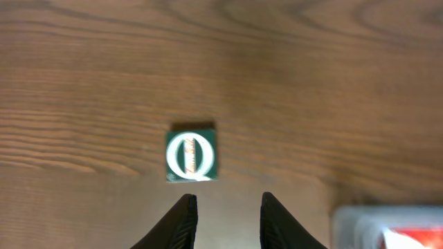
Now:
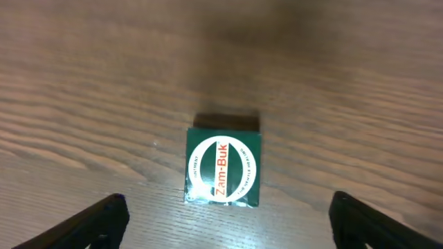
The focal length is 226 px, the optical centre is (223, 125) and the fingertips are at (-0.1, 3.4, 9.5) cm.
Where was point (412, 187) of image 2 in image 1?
[322, 158]
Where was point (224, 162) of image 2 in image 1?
[192, 151]
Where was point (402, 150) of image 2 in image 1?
[311, 134]
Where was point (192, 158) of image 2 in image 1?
[169, 150]
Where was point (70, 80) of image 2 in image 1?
[83, 110]
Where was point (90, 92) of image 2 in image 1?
[98, 117]
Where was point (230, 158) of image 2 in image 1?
[196, 148]
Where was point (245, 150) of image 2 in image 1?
[204, 141]
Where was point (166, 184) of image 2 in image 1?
[154, 176]
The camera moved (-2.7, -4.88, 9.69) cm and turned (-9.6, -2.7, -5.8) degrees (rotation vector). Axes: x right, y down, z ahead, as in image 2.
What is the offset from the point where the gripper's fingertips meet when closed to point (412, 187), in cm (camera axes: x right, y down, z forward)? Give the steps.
Match in image 1: (322, 158)
Lens distortion: small
With the camera's turn undone = (322, 158) rotated by (9.6, 2.7, 5.8) degrees = (331, 131)
Shift in x = 331 - 412 = -81 px
Pixels from centre = 331 - 223 = 108 px
Depth = (focal length · move right - pixels from centre · move ahead) / shift = (226 · (-2.7) - 108 · 9.69) / (-81) = (-610.2 - 1046.52) / (-81) = -1656.72 / (-81) = 20.5 cm
Right of the camera ≈ 17.5 cm
Down from the camera ≈ 5.8 cm
Offset = (right, down, depth) - fingertips = (17.5, 5.8, 20.5) - (-0.1, 3.4, 9.5) = (17.6, 2.4, 11.0) cm
Between the fingers? no
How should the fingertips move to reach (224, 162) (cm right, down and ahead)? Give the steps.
Match in image 1: (192, 151)
Lens distortion: small
With the camera's turn undone = (192, 151) rotated by (9.6, 2.7, 5.8) degrees = (202, 110)
Shift in y = 110 - 162 = -52 px
Pixels from centre = 110 - 125 = -15 px
Depth = (focal length · move down - pixels from centre · move ahead) / shift = (226 · (-4.88) - (-15) · 9.69) / (-52) = (-1102.88 - (-145.35)) / (-52) = -957.53 / (-52) = 18.4 cm
Right of the camera = (x - centre x) · depth / focal length = (224 - 223) · 18.4 / 226 = 0.1 cm
Down from the camera = (y - centre y) · depth / focal length = (162 - 125) · 18.4 / 226 = 3.0 cm
Offset = (right, down, depth) - fingertips = (0.1, 3.0, 18.4) - (-0.1, 3.4, 9.5) = (0.2, -0.4, 8.9) cm
Between the fingers? no
